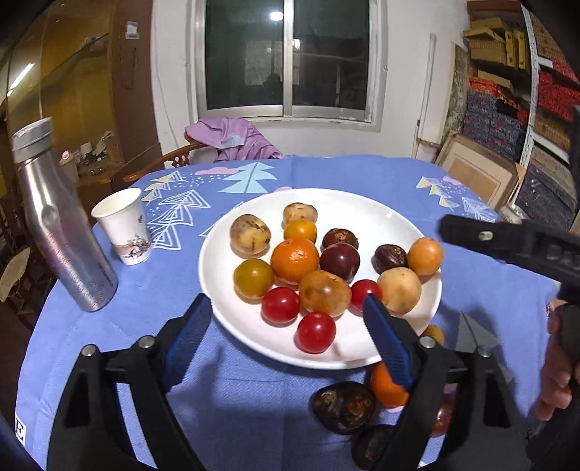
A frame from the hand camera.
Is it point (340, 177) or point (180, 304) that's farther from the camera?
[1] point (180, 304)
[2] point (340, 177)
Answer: [2] point (340, 177)
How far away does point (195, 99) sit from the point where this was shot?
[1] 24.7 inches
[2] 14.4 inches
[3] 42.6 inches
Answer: [3] 42.6 inches
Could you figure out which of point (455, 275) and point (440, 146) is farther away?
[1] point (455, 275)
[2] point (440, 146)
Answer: [2] point (440, 146)
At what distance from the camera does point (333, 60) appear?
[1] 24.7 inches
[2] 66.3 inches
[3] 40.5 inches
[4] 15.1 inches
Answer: [3] 40.5 inches
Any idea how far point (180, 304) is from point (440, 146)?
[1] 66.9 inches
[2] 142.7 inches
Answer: [1] 66.9 inches
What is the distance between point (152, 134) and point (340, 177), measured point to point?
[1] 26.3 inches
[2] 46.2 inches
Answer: [2] 46.2 inches
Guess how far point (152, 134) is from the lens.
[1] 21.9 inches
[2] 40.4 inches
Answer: [2] 40.4 inches
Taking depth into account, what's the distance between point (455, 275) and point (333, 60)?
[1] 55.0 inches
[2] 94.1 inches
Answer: [1] 55.0 inches
